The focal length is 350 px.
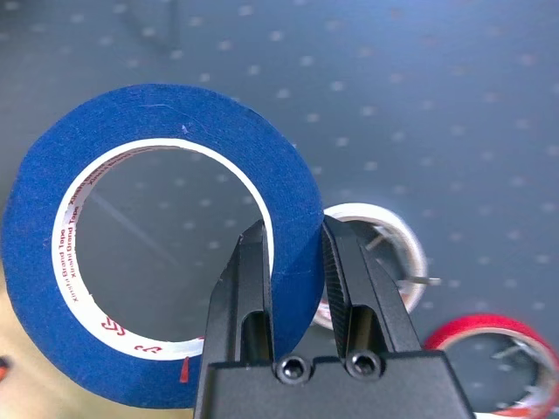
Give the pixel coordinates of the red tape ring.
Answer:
[499,330]

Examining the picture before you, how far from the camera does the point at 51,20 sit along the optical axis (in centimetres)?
26.2

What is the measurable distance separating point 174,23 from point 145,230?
0.17m

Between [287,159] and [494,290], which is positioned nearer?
[287,159]

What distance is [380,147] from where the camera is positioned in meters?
0.24

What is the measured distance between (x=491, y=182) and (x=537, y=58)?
0.08 meters

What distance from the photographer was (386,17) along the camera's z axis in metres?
0.22

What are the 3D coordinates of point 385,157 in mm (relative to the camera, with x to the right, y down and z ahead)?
(79, -37, 244)

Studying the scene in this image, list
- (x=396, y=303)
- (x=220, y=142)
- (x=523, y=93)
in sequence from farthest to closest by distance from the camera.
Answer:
(x=523, y=93) → (x=220, y=142) → (x=396, y=303)

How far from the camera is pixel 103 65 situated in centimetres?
26.6

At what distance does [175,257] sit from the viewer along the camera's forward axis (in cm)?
31.3

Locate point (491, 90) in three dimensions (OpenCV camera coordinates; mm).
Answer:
(142, -78, 223)

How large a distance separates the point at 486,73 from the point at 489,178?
0.07 metres

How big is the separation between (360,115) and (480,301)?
0.563 feet

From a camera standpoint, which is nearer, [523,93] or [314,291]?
[314,291]

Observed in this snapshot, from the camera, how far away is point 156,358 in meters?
0.12

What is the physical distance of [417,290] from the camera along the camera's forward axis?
25.7cm

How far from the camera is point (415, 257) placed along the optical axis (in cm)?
25.0
